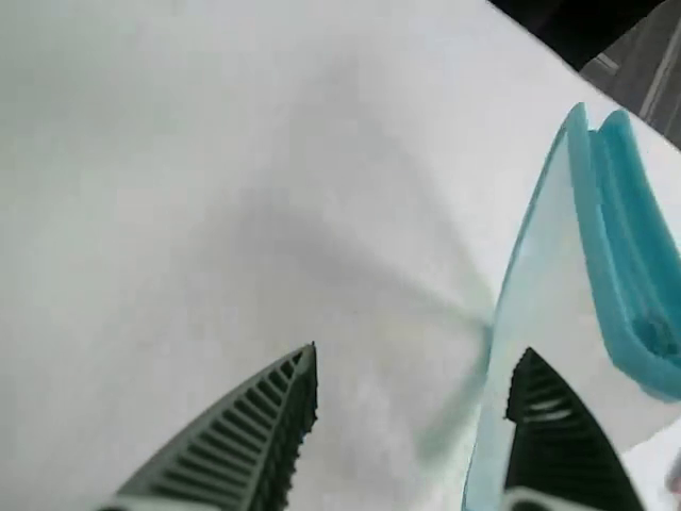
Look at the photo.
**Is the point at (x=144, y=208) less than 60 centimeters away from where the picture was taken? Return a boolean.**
True

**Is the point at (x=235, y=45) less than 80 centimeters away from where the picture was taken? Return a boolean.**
True

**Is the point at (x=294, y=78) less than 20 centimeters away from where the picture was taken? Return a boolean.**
False

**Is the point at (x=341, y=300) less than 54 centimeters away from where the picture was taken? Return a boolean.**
True

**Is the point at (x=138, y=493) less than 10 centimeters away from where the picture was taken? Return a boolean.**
True

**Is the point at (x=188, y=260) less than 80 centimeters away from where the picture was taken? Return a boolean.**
True

